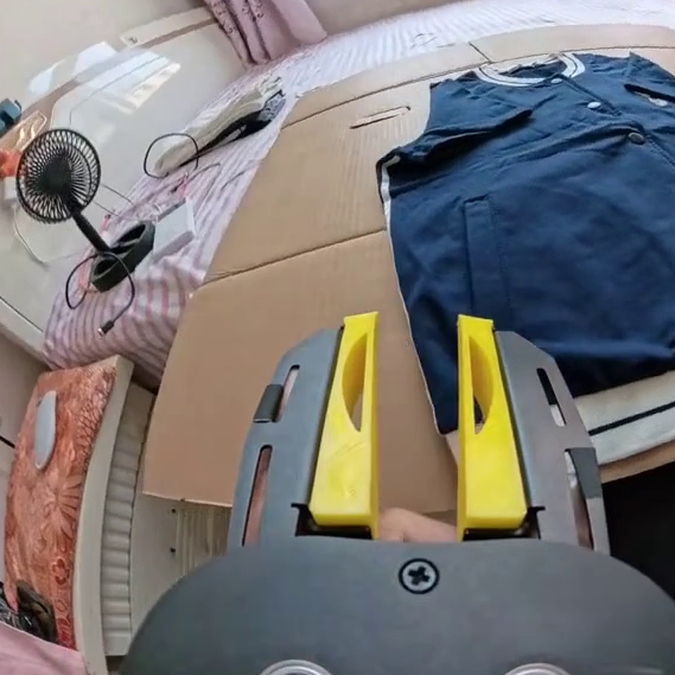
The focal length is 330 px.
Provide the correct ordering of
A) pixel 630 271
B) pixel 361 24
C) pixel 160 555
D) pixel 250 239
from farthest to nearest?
pixel 361 24, pixel 160 555, pixel 250 239, pixel 630 271

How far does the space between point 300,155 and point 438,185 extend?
0.404 metres

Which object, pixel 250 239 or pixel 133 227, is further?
pixel 133 227

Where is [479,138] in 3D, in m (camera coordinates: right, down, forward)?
(0.207, -0.308, 0.425)

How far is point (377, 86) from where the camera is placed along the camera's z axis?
78.3cm

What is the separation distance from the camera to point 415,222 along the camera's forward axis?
14.37 inches

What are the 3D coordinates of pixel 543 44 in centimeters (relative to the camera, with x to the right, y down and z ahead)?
(54.3, -84.8, 59.8)

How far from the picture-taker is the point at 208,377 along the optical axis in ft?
1.339

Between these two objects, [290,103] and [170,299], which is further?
[290,103]

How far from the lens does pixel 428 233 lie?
0.345m

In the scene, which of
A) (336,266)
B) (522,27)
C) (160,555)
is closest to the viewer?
(336,266)

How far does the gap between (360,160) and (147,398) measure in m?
0.718

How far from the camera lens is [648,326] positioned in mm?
190

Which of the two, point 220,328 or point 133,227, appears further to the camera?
point 133,227

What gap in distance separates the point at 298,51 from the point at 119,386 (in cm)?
258.5

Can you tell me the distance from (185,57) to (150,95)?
1.677ft

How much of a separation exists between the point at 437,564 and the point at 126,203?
4.614 feet

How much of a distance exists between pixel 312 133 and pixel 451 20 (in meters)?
1.403

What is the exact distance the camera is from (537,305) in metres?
0.248

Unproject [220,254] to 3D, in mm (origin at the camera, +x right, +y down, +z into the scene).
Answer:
(-211, -142, 570)

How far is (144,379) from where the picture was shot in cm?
77.2

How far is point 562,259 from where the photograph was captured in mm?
257

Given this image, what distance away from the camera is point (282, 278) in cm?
44.4
